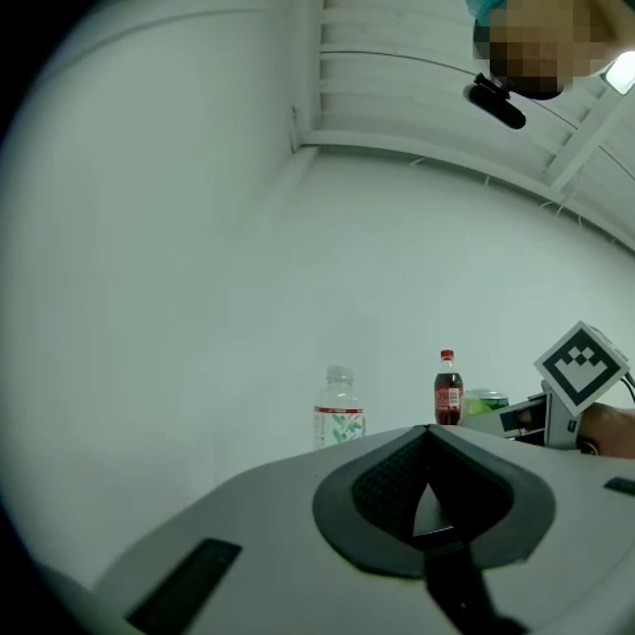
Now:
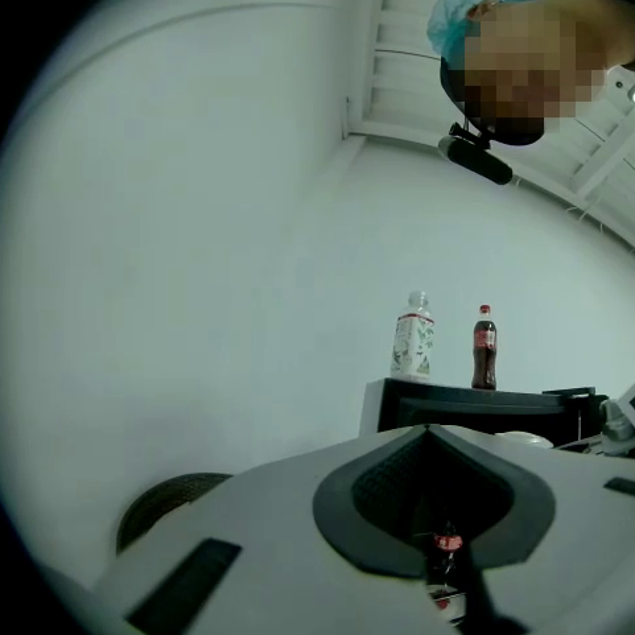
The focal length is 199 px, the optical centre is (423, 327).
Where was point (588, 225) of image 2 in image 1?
[565, 218]
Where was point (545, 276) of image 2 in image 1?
[525, 282]
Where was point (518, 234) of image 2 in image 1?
[491, 237]
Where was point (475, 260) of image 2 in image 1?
[444, 274]
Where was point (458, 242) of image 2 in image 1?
[423, 254]
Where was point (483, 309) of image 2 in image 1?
[445, 355]
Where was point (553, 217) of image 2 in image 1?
[528, 214]
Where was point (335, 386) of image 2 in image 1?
[295, 439]
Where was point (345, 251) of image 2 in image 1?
[293, 280]
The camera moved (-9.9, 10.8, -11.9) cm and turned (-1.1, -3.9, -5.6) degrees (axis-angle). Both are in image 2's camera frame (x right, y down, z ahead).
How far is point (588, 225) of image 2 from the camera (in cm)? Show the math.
Same point in image 1: (565, 218)
Lens distortion: too large to triangulate
Estimated depth ≈ 152.1 cm
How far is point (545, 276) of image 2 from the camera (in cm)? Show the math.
Same point in image 1: (525, 282)
Lens distortion: too large to triangulate
Estimated depth ≈ 115.5 cm
